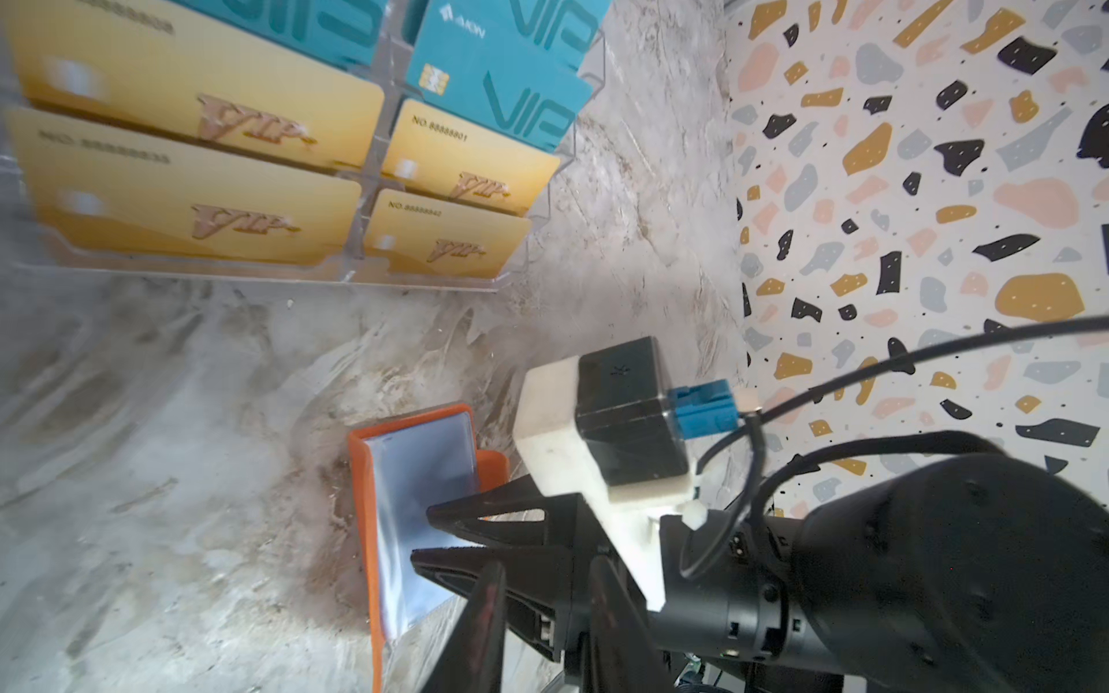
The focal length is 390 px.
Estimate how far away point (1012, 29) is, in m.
0.445
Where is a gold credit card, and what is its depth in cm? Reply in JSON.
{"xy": [129, 191], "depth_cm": 12.1}
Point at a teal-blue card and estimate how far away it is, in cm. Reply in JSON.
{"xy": [479, 70], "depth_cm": 16.0}
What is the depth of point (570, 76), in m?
0.179
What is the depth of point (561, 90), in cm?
18.3
